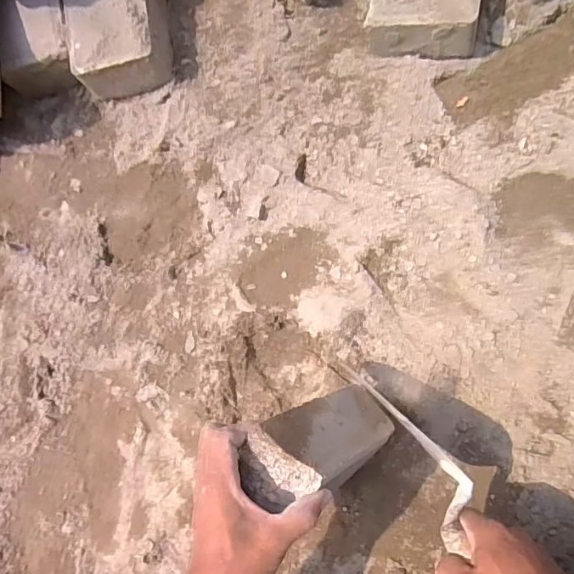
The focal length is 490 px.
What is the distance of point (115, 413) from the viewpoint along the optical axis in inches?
23.02

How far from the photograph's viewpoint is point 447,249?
0.53 meters

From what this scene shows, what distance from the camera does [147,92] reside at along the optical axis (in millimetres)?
681

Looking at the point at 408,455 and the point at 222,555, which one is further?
the point at 408,455

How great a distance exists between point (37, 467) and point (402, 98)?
0.61 metres

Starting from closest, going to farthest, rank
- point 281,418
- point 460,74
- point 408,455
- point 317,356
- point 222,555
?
point 222,555
point 281,418
point 408,455
point 317,356
point 460,74

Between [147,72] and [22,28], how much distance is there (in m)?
0.15

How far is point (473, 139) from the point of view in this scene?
548 mm

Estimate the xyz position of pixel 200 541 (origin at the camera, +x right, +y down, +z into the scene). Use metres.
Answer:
(-0.061, 0.180, 0.325)

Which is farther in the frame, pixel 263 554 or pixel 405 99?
pixel 405 99

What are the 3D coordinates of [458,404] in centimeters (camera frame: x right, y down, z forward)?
(17.5, 12.1, 47.6)

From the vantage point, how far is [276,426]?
35.1 cm

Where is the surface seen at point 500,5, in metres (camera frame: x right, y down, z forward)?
(0.234, -0.296, 0.584)

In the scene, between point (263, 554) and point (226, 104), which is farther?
point (226, 104)

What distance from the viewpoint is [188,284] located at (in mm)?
598

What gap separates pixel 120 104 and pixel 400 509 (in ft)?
1.94

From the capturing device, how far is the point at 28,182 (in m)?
0.70

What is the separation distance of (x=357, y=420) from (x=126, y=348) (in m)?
0.32

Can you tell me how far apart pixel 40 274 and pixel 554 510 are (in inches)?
25.49

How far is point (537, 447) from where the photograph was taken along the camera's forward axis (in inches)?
17.64

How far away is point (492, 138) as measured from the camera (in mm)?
542

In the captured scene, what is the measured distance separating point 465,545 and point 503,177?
14.81 inches

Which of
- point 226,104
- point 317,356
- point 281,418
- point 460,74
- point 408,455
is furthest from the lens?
point 226,104
